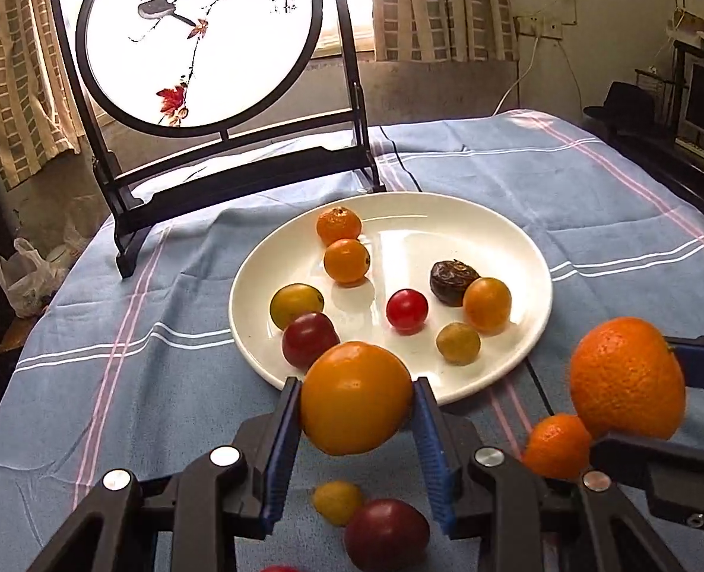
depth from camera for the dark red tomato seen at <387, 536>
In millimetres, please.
~135 mm

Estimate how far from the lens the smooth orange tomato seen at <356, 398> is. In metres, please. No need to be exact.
~0.10 m

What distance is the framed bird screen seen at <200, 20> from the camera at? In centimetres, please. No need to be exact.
~31 cm

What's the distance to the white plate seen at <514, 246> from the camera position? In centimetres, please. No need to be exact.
~30 cm

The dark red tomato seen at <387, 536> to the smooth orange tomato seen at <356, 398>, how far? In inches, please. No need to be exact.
~3 in

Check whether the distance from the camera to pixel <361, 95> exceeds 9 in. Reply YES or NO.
YES

